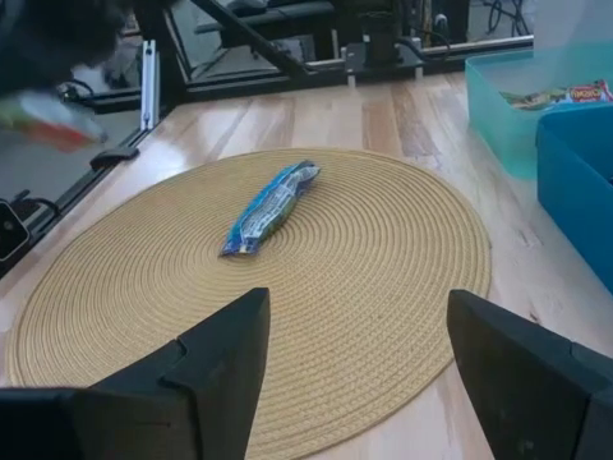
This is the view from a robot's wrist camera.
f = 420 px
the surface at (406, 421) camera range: 20.3 centimeters
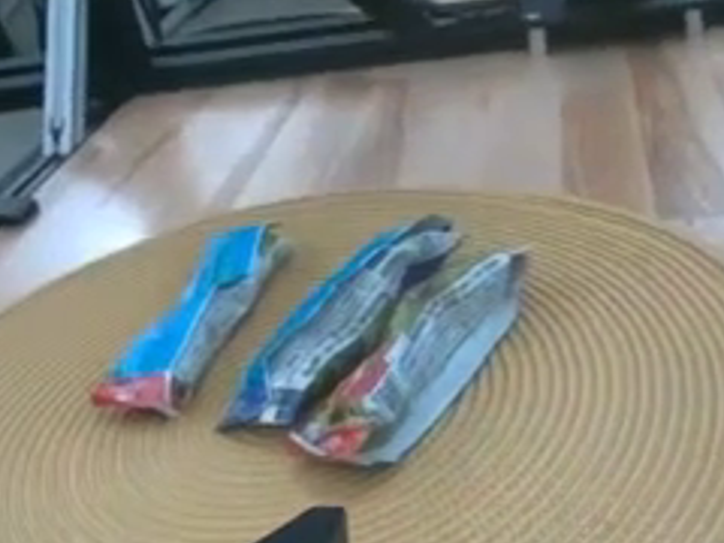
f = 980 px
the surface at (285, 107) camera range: 68.7 centimeters
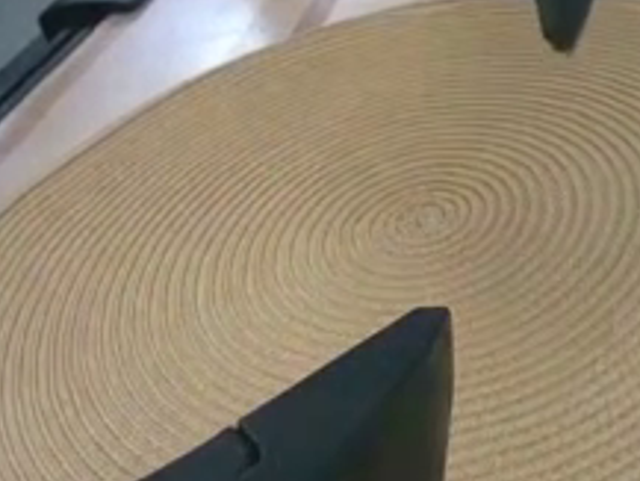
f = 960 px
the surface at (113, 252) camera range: 38.1 centimeters
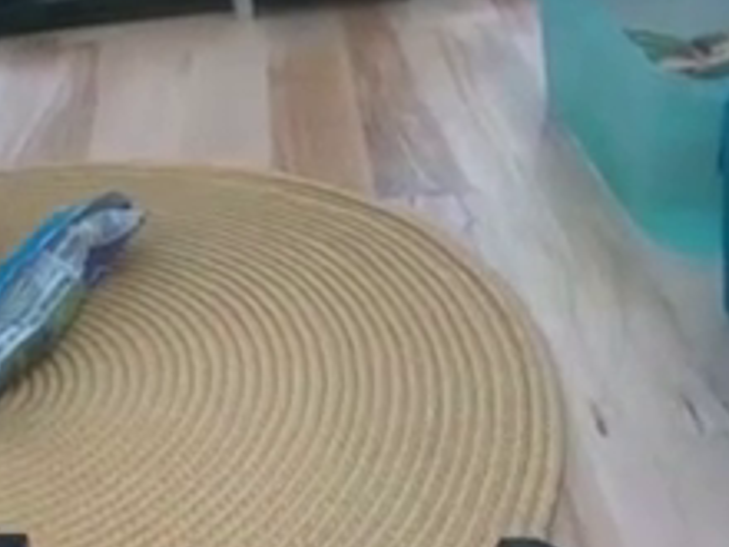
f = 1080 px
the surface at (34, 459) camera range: 31.1 centimeters
